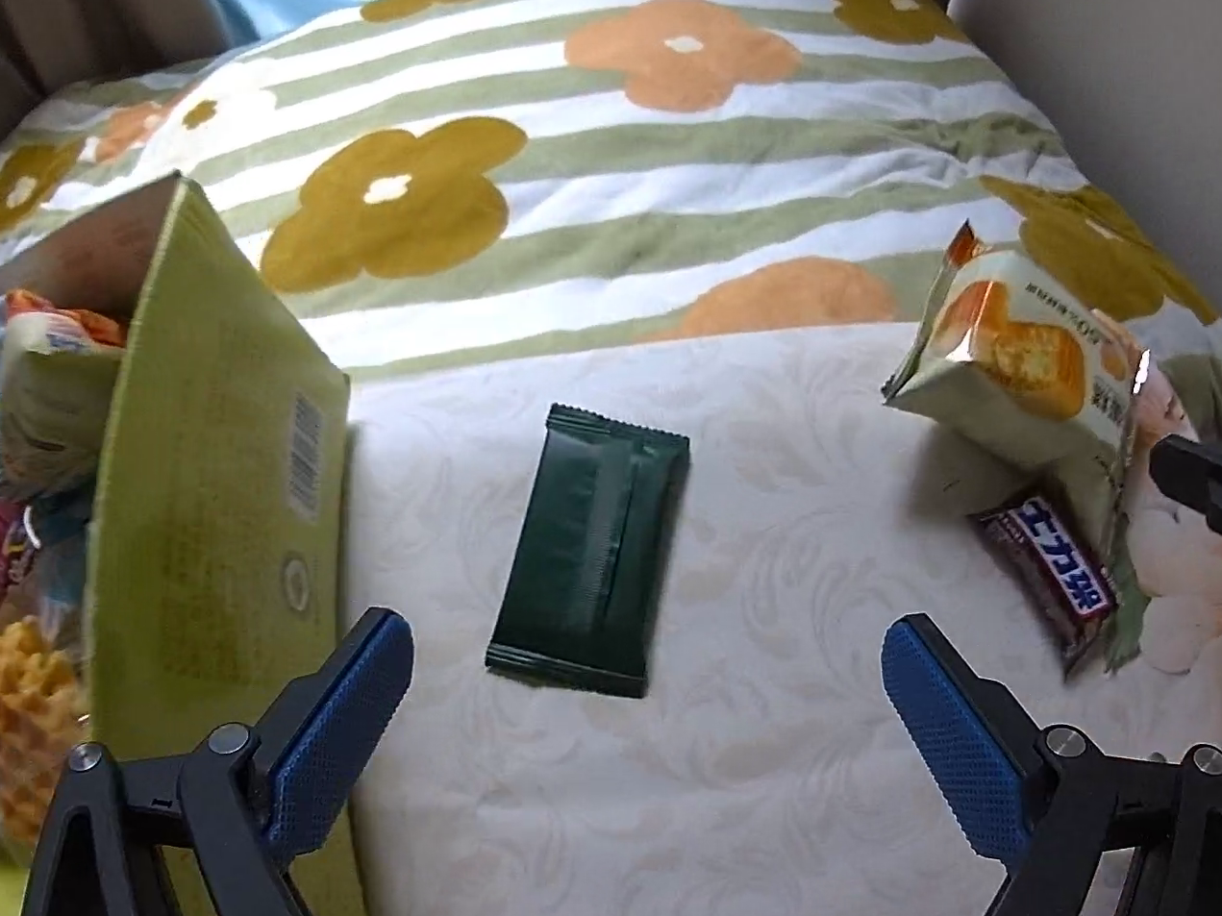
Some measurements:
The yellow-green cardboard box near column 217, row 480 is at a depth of 0.121 m.
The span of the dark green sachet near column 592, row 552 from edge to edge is 0.051 m.
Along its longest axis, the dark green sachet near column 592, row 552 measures 0.096 m.
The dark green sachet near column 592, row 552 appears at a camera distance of 0.197 m.
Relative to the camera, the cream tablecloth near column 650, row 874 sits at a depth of 0.157 m.
